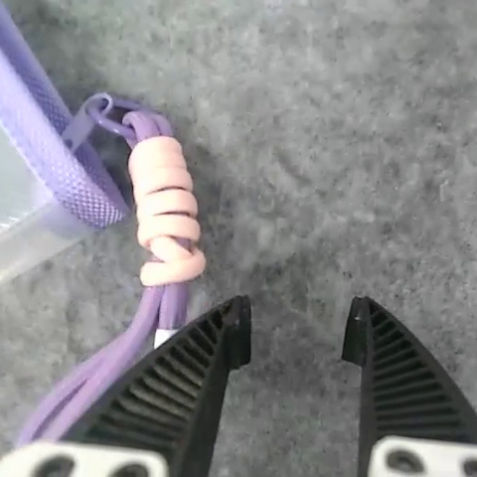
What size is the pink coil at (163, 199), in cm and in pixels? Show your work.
Real span ≈ 4.0 cm
Endpoints: (155, 137), (174, 281)
Apparent span = √((174 - 155)² + (281 - 137)²) = 145 px
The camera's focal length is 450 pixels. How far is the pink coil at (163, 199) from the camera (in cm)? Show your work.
Distance from the camera = focal length × real span / apparent span = 450 × 4.0 / 145 = 12.4 cm
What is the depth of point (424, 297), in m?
0.138
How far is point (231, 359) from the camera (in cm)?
11.5
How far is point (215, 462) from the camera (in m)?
0.131
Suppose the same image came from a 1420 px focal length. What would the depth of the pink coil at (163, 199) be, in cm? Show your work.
Distance from the camera = focal length × real span / apparent span = 1420 × 4.0 / 145 = 39.2 cm
